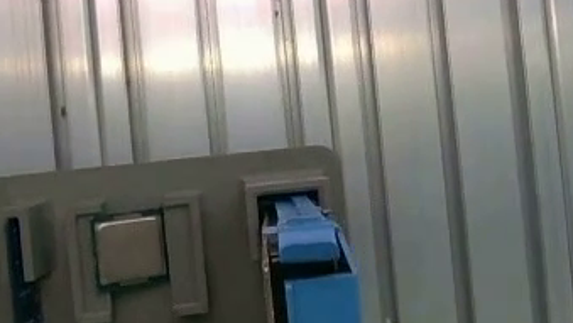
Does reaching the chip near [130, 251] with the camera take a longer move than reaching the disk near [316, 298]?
yes

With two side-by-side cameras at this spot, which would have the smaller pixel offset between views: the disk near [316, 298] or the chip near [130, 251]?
the chip

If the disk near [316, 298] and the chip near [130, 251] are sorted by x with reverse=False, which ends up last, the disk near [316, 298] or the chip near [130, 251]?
the disk

